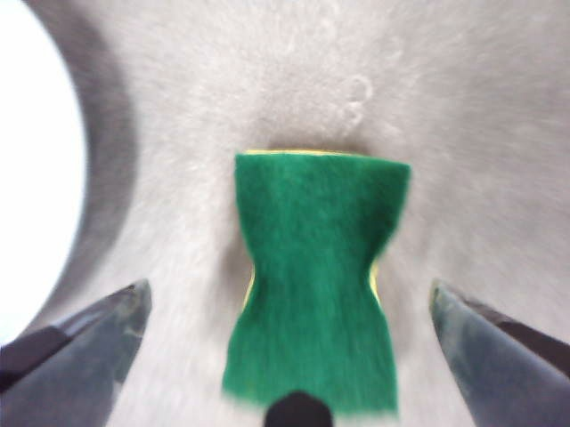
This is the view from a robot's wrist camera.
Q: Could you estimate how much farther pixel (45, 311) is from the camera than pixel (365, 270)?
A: 3.5 centimetres
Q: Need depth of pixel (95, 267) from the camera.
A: 18.8 centimetres
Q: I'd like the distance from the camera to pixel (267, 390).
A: 15.3 centimetres
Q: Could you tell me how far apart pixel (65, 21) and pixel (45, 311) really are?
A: 13.6 centimetres
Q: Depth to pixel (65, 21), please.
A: 18.9 centimetres
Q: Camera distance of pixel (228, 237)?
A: 18.5 centimetres
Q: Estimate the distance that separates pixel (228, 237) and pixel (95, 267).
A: 6.3 centimetres
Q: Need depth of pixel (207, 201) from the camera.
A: 18.6 centimetres
